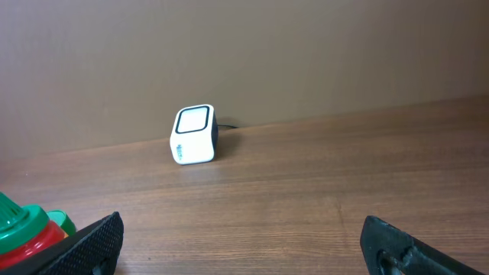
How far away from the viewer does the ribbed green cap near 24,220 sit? ~255 millimeters.
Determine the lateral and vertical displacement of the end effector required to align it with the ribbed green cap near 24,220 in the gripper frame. Left 226 millimeters; down 114 millimeters.
